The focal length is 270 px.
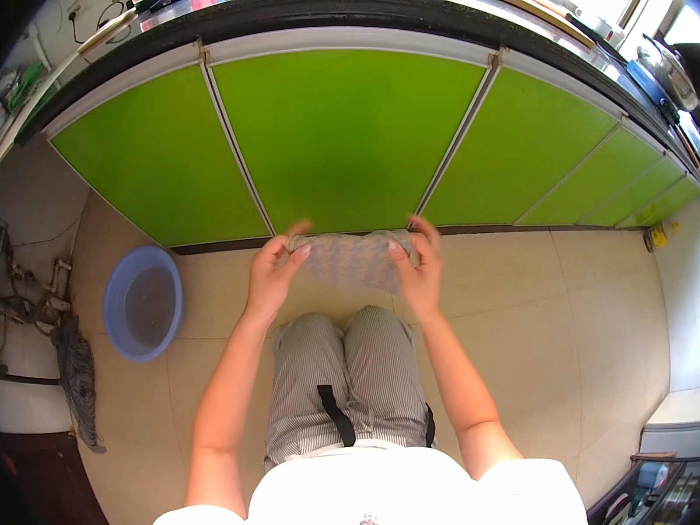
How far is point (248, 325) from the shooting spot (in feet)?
1.069

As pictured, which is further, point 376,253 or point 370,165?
point 370,165

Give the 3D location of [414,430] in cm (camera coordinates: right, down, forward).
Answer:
(13.1, 35.7, 47.8)

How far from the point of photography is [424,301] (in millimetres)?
360

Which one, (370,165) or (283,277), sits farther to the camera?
(370,165)

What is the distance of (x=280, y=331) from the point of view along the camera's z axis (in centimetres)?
71.4

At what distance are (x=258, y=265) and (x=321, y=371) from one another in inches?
13.70

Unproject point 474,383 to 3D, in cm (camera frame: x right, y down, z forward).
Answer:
(18.3, 18.2, 34.1)

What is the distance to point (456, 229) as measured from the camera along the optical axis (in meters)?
0.732

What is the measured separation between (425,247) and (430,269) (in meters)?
0.031

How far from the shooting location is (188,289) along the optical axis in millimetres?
805

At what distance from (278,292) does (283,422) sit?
32.9cm

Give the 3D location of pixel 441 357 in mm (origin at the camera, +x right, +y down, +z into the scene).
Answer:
(132, 139, 359)

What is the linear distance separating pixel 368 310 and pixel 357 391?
236 millimetres

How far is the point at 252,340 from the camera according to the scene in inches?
12.75

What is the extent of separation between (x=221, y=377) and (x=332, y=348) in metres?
0.362

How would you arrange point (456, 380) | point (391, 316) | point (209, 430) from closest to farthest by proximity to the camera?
point (209, 430) < point (456, 380) < point (391, 316)

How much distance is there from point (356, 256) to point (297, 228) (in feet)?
0.312

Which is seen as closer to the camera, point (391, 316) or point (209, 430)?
point (209, 430)

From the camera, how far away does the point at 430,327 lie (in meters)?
0.363

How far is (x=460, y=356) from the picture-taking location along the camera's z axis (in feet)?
1.157

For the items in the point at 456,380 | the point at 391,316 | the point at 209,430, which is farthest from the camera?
the point at 391,316

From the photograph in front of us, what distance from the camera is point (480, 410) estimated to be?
0.328m
